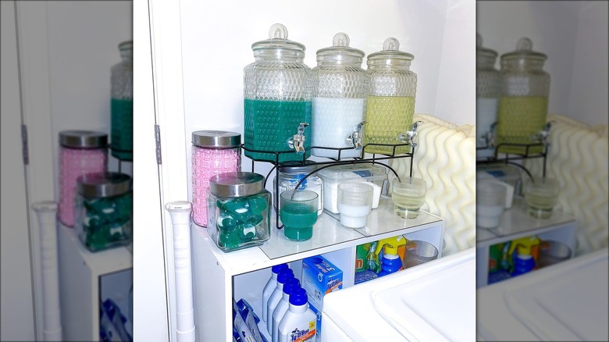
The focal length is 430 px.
Compared to 4 cm, is the pink bead filled jar near (211, 165) wider? Answer yes or no.
yes
How long do you think the glass canister near (276, 98) is? [centimetres]
27.1 cm
Compute the real length of the pink bead filled jar near (211, 165). [centimetres]
18.7 cm
how wide the glass canister near (276, 98) is? [centimetres]
13.2 cm
